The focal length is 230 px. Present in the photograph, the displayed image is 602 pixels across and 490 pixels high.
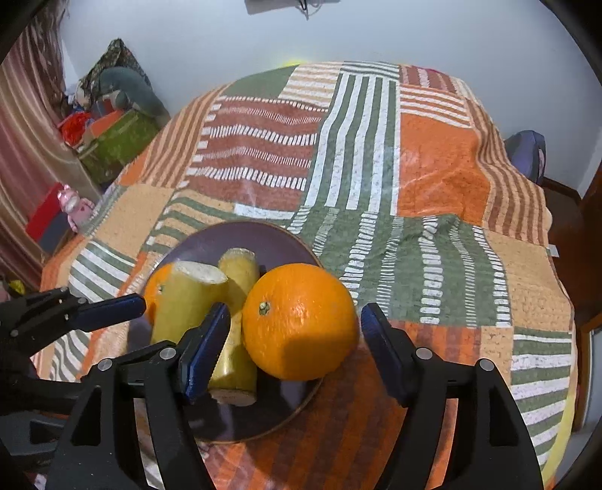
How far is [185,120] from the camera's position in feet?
1.124

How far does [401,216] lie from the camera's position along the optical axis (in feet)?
0.717

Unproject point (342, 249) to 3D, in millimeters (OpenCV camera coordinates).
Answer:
(42, 0, 199)

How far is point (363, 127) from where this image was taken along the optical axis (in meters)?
0.266

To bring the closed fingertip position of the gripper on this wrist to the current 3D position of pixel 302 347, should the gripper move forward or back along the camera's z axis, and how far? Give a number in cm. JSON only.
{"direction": "back", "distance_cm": 2.6}

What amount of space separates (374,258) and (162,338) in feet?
0.544

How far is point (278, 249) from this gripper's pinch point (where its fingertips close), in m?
0.071

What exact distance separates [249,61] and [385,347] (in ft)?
4.130

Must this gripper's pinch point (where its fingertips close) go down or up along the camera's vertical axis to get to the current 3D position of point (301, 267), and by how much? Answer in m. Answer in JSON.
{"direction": "up", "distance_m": 0.027}

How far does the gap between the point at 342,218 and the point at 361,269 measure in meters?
0.071

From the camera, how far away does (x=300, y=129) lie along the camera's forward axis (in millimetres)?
294

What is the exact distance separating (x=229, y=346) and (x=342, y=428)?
0.089 meters

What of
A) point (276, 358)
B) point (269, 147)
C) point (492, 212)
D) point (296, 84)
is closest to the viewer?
point (276, 358)

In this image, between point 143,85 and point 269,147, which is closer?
point 269,147

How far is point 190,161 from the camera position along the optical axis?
32.4 cm

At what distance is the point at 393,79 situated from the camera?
301 mm

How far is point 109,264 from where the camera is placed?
10.08 inches

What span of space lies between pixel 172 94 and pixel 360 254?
1.500 m

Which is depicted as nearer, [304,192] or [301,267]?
[301,267]

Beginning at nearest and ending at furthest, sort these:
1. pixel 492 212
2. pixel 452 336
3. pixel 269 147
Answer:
pixel 452 336 < pixel 492 212 < pixel 269 147

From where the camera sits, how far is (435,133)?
233 millimetres

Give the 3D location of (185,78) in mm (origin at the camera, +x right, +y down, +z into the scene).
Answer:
(-614, -968, 947)

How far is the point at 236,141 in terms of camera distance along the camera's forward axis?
0.292 metres

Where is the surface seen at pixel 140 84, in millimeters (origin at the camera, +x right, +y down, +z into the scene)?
(-904, -967, 875)

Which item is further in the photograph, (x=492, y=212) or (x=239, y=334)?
(x=492, y=212)

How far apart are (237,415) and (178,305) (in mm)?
88

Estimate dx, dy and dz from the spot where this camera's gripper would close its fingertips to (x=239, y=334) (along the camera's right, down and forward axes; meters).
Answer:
(-0.035, 0.016, 0.008)
